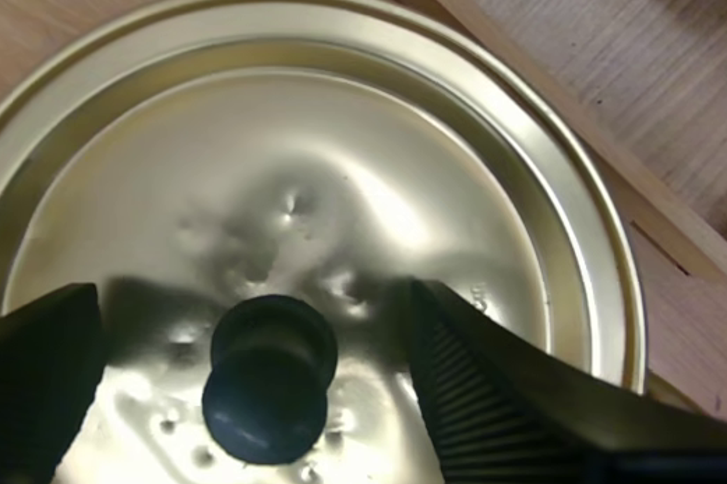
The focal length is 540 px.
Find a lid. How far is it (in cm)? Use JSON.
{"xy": [313, 145], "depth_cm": 12.5}
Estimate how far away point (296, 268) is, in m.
0.122
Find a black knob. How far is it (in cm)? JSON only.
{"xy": [272, 352], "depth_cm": 9.6}
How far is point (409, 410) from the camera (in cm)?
12.3
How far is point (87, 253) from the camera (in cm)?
12.7
